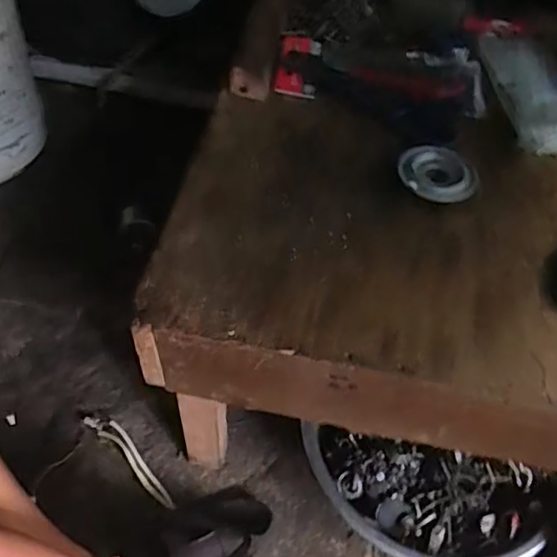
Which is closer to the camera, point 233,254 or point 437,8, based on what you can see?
point 233,254

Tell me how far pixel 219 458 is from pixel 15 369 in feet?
0.998

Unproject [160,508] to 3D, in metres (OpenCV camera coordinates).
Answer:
(-0.134, 0.263, 0.675)

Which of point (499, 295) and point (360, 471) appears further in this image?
point (360, 471)

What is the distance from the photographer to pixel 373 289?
48.8cm

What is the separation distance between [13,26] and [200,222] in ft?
1.707

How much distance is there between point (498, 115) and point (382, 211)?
7.92 inches

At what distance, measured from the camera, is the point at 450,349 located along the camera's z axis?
454 millimetres

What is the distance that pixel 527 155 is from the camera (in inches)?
23.51

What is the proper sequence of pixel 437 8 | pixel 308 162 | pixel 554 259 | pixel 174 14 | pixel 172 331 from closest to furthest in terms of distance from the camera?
pixel 172 331, pixel 554 259, pixel 308 162, pixel 437 8, pixel 174 14

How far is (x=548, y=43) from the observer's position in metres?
0.742

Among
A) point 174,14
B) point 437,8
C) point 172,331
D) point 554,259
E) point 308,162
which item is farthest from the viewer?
point 174,14

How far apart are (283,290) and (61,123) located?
70.7 cm

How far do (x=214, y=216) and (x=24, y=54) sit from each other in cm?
52.6

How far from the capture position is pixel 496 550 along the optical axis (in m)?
0.597

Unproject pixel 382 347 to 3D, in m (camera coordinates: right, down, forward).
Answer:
(0.080, 0.053, 0.453)

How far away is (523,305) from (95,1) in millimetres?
813

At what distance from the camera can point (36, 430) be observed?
733 mm

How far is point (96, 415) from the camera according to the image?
2.414 feet

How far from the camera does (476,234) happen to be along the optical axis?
20.84 inches

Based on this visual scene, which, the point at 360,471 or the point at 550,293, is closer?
the point at 550,293

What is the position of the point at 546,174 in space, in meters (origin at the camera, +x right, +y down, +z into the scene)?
(0.266, -0.103, 0.586)

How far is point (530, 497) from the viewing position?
63.9 cm
